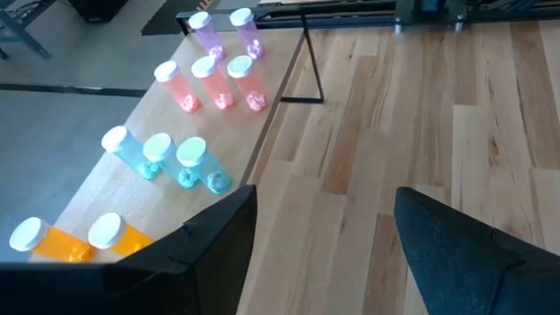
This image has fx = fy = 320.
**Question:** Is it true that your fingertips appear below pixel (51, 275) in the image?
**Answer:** No

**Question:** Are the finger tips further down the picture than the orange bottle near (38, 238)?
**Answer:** No

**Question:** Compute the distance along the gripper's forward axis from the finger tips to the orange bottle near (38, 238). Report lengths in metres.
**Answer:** Approx. 0.118 m

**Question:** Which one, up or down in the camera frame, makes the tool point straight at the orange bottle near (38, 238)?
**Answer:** Down

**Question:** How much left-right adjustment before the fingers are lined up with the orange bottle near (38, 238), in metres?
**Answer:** Left by 0.225 m

